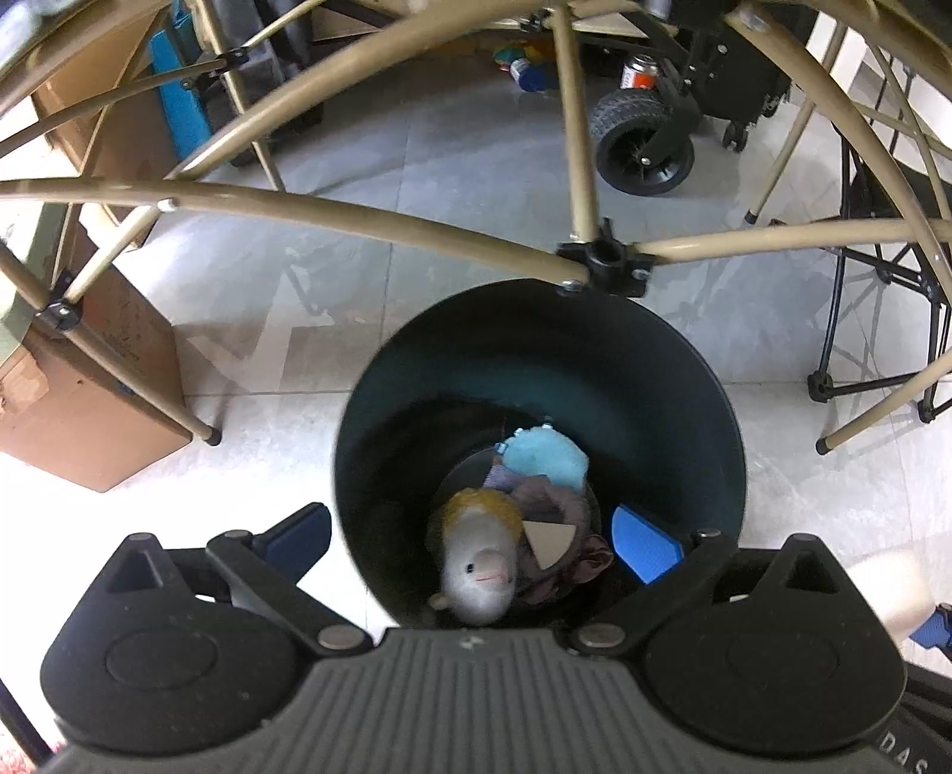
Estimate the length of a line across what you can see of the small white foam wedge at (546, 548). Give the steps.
Real size ~ 3.7 cm
Edge pixels: (545, 569), (549, 522)
Size in pixels = sqrt((549 - 545)**2 + (569 - 522)**2) = 47 px
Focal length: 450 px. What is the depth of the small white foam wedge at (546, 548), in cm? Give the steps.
Distance = focal length * real size / size in pixels = 450 * 3.7 / 47 = 35.4 cm
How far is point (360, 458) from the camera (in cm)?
25.0
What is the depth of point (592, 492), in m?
0.44
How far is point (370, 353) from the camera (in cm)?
55.8
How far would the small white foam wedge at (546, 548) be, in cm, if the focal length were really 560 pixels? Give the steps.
Distance = focal length * real size / size in pixels = 560 * 3.7 / 47 = 44.1 cm
